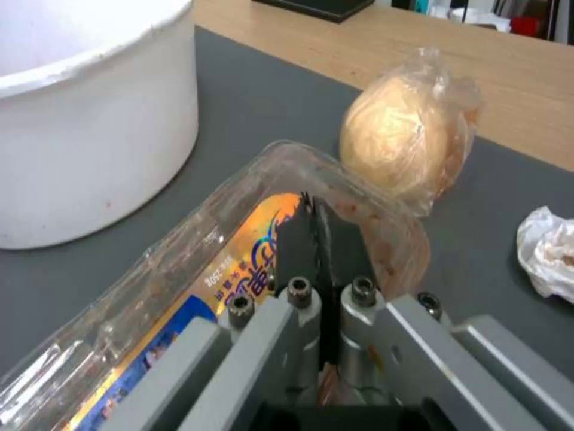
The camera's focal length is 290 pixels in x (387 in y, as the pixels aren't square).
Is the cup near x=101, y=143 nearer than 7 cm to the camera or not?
nope
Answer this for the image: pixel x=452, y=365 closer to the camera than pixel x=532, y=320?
yep
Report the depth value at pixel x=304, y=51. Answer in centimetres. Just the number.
39.5
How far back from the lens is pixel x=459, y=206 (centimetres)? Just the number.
20.9
